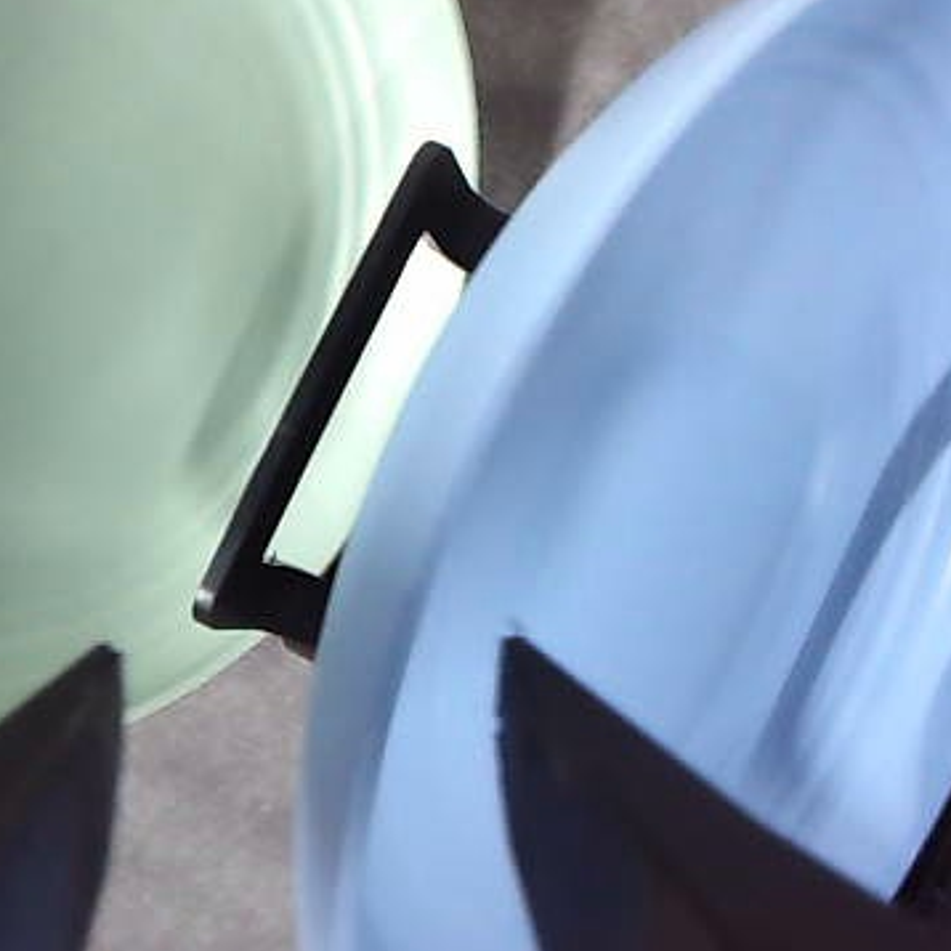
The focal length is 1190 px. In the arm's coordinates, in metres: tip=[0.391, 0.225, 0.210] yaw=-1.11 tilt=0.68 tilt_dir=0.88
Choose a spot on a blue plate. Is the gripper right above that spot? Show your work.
Blue plate: pixel (761, 455)
Where the gripper would land: (312, 682)
Gap right in the picture ≈ 0.051 m
Gap up in the picture ≈ 0.040 m
Picture right, in the arm's axes = (cos(yaw), sin(yaw)) = (cos(-1.11), sin(-1.11)) = (0.445, -0.896)
Picture up, in the arm's axes = (-sin(yaw), cos(yaw)) = (0.896, 0.445)
Move = gap right * picture right + gap up * picture up = 0.051 * (0.445, -0.896) + 0.040 * (0.896, 0.445) = (0.059, -0.028) m
New position = tip + move = (0.391, 0.225) + (0.059, -0.028) = (0.450, 0.197) m
Distance to move = sqrt(0.059^2 + (-0.028)^2) = 0.065 m
Lined up (within 0.02 m)? 0.065 >= 0.02, so no
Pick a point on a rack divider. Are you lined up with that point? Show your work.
Rack divider: pixel (314, 397)
Where the gripper would land: (312, 682)
Gap right in the picture ≈ -0.028 m
Gap up in the picture ≈ 0.054 m
Picture right, in the arm's axes = (cos(yaw), sin(yaw)) = (cos(-1.11), sin(-1.11)) = (0.445, -0.896)
Picture up, in the arm's axes = (-sin(yaw), cos(yaw)) = (0.896, 0.445)
Move = gap right * picture right + gap up * picture up = -0.028 * (0.445, -0.896) + 0.054 * (0.896, 0.445) = (0.036, 0.049) m
New position = tip + move = (0.391, 0.225) + (0.036, 0.049) = (0.427, 0.274) m
Distance to move = sqrt(0.036^2 + 0.049^2) = 0.061 m
Lined up (within 0.02 m)? 0.061 >= 0.02, so no
